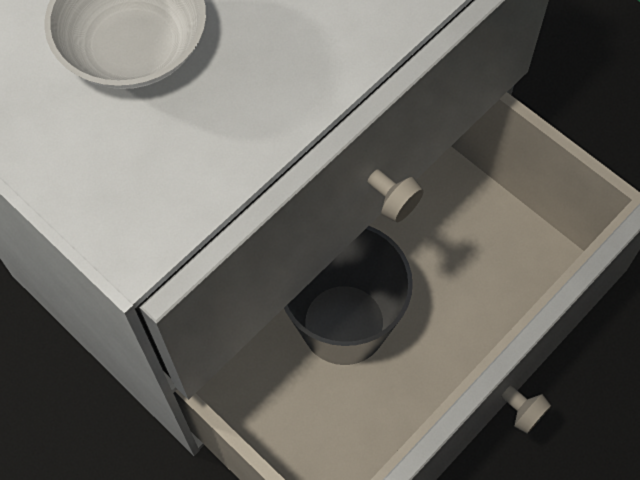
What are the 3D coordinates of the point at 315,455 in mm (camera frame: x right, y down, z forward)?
(-3, 151, 764)

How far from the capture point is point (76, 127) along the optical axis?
1.832 ft

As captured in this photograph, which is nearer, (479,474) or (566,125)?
(479,474)

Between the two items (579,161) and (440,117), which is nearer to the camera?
(440,117)

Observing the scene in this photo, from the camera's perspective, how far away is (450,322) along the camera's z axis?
31.68 inches

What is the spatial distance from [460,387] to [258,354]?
0.179m

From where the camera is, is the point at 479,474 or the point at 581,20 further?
the point at 581,20

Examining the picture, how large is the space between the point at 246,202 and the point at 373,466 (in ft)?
0.956

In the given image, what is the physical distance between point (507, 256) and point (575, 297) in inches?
6.11

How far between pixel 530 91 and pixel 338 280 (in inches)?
9.42

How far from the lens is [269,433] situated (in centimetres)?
77.1

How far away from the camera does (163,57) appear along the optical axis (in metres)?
0.571

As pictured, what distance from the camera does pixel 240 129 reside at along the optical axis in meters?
0.557

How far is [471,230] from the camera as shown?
0.836m

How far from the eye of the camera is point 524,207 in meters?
0.844

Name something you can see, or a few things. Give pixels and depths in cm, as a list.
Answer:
- cup (354, 300): 80.8 cm

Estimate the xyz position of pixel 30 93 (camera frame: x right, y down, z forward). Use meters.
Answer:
(-0.151, -0.076, 0.567)

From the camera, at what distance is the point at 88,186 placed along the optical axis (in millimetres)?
544
